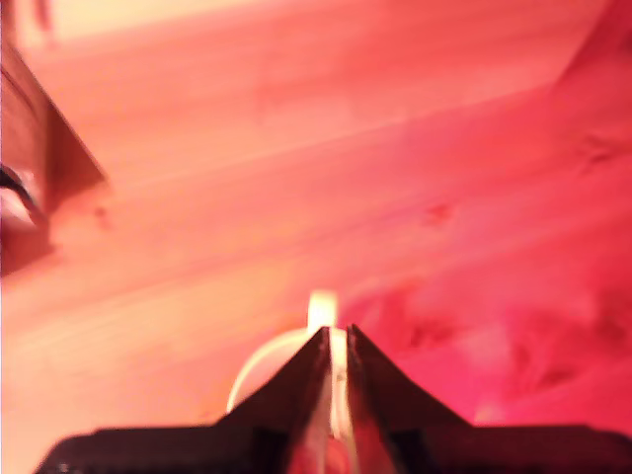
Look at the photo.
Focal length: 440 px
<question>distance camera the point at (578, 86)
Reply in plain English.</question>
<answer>Around 0.411 metres.</answer>
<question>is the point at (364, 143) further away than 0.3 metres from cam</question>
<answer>Yes</answer>
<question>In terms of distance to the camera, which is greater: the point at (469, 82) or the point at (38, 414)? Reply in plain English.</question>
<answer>That's the point at (469, 82).</answer>
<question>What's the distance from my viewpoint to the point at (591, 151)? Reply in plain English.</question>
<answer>Looks like 0.377 metres.</answer>
